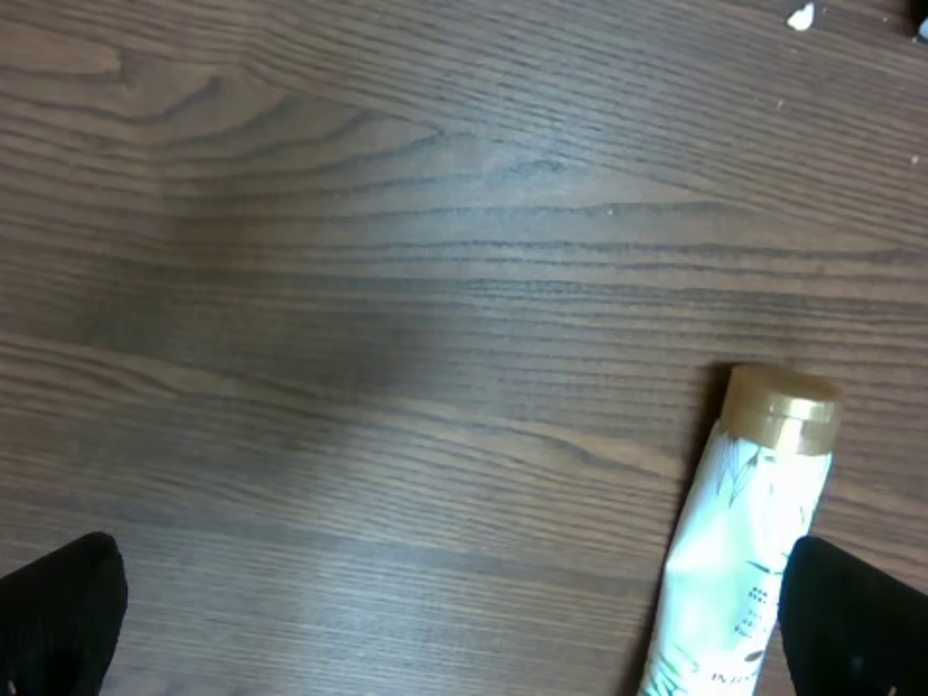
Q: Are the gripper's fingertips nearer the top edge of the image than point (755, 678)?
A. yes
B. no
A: A.
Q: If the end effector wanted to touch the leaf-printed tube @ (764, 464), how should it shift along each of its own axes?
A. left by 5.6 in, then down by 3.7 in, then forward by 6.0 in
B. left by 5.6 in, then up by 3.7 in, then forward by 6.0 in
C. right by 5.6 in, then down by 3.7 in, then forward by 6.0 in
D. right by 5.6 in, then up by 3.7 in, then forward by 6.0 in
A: C.
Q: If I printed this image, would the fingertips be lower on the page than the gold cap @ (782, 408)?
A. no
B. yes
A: B.
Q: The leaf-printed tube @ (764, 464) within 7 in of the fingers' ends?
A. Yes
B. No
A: B.
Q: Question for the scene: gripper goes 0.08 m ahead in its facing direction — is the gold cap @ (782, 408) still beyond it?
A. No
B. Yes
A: B.
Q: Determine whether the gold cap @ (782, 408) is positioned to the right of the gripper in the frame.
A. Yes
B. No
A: A.
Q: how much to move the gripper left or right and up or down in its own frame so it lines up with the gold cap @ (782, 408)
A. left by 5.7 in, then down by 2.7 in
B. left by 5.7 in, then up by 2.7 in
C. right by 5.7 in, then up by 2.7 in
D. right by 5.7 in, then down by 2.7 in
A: D.
